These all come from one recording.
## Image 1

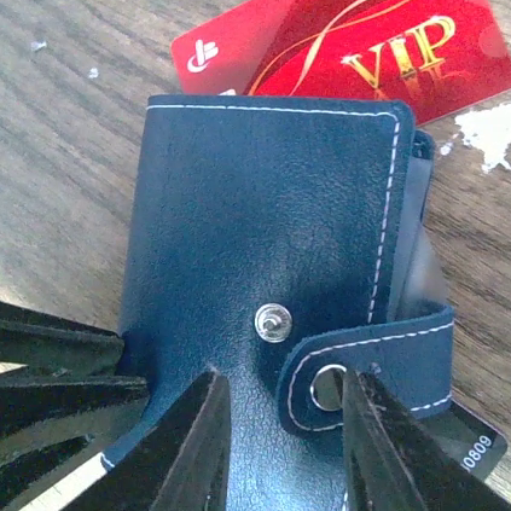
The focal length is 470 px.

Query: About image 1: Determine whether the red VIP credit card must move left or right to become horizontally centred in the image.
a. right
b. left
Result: b. left
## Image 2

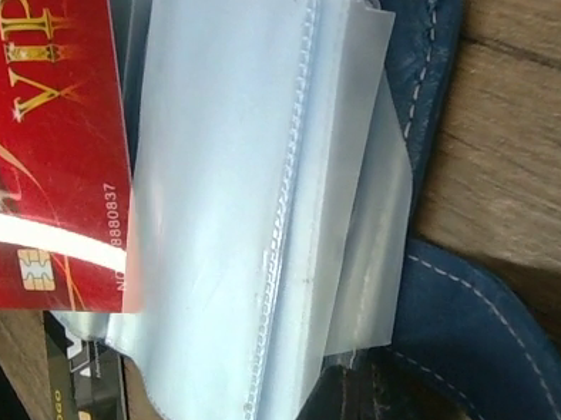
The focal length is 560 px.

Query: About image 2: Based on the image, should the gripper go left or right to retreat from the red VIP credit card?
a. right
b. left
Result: a. right
